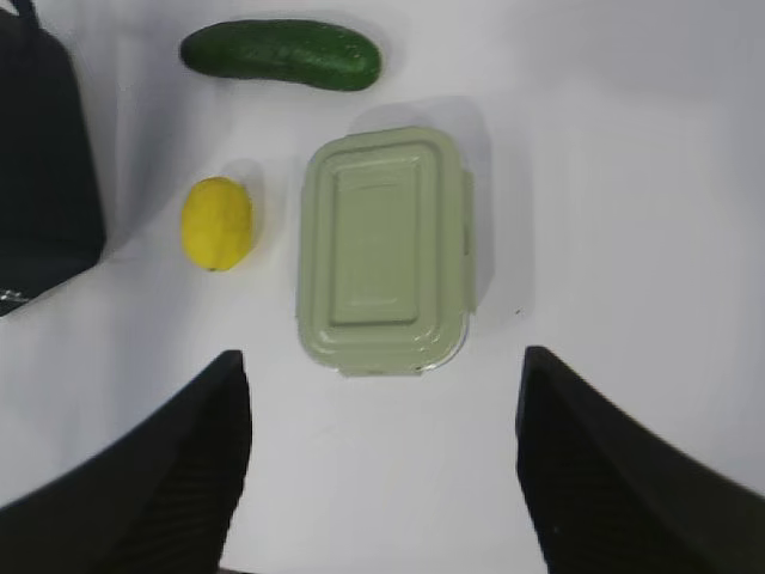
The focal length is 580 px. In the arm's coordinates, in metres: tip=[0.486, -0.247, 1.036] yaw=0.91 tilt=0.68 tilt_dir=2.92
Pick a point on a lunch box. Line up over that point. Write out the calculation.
Lunch box: at (383, 251)
Going straight down, the gripper lands at: (506, 378)
Offset right in the image ≈ -0.061 m
Offset up in the image ≈ 0.072 m
Image right, in the arm's axes = (cos(yaw), sin(yaw)) = (cos(0.91), sin(0.91)) = (0.614, 0.790)
Image up, in the arm's axes = (-sin(yaw), cos(yaw)) = (-0.790, 0.614)
Move = offset right · image right + offset up · image up = -0.061 · (0.614, 0.790) + 0.072 · (-0.790, 0.614) = (-0.094, -0.004) m
Target = tip + move = (0.486, -0.247) + (-0.094, -0.004) = (0.392, -0.251) m
Distance to move = √((-0.094)² + (-0.004)²) = 0.094 m
Already lined up (within 0.02 m)? 0.094 ≥ 0.02, so no
